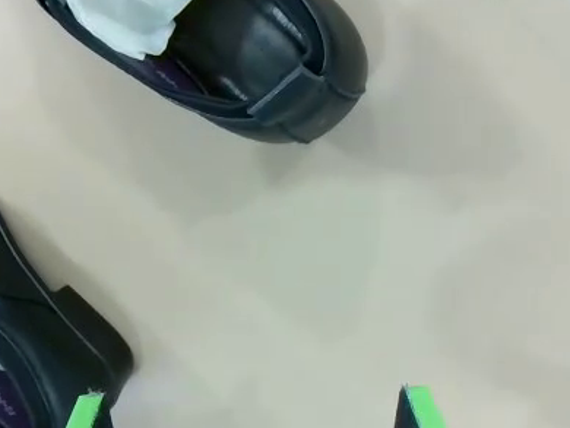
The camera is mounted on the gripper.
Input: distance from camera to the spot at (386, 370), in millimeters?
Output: Looks like 300 millimeters.
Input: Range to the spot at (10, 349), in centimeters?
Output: It's roughly 25.7 centimeters from the lens.
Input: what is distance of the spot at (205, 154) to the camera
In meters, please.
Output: The depth is 0.281 meters.
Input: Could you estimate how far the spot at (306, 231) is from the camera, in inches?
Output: The depth is 11.2 inches.
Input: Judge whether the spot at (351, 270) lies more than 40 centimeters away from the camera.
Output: No.
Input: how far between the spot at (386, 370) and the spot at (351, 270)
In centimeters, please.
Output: Close to 6.7 centimeters.
